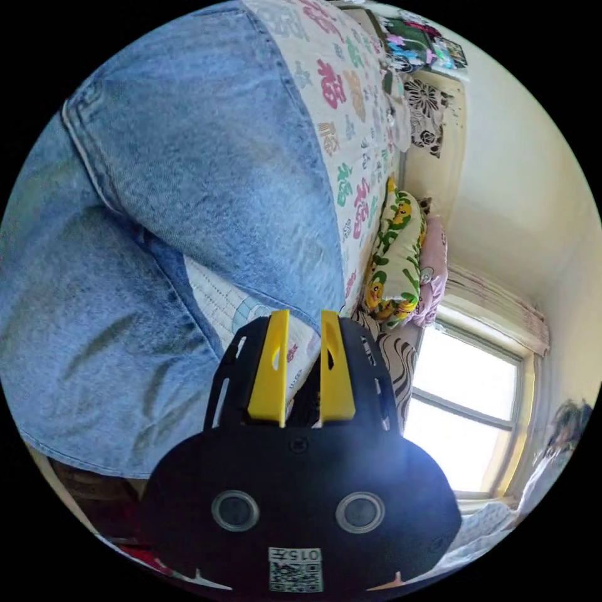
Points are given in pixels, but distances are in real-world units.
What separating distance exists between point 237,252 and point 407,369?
46.65 inches

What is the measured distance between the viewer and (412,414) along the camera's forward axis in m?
1.194

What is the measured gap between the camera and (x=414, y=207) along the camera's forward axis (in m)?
0.987

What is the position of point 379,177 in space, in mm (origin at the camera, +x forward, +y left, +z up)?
(654, -362, 619)

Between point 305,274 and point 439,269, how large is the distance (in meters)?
1.058

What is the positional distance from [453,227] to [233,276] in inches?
82.00

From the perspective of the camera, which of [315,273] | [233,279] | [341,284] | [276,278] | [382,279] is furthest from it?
[382,279]

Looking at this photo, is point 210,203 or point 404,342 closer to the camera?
point 210,203

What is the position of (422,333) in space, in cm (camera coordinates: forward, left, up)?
(131.6, -103.9, -22.4)

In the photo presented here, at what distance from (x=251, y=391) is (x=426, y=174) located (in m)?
2.021

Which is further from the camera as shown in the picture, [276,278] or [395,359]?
[395,359]

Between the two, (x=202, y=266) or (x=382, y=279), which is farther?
(x=382, y=279)

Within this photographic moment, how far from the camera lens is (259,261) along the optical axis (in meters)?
0.228

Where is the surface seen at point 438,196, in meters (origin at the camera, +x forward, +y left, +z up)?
(1.189, -1.304, 1.069)

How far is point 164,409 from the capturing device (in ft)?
0.504

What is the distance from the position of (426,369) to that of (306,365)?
1418mm

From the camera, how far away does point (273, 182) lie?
190 mm

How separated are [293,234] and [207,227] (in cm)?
15.4

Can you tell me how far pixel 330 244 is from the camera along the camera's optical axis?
409mm

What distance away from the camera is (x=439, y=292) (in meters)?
0.976

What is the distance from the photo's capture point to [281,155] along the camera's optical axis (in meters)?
0.180

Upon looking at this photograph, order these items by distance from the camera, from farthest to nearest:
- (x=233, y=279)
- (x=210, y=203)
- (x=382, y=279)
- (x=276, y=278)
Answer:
1. (x=382, y=279)
2. (x=276, y=278)
3. (x=233, y=279)
4. (x=210, y=203)

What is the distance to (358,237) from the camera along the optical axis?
2.055ft
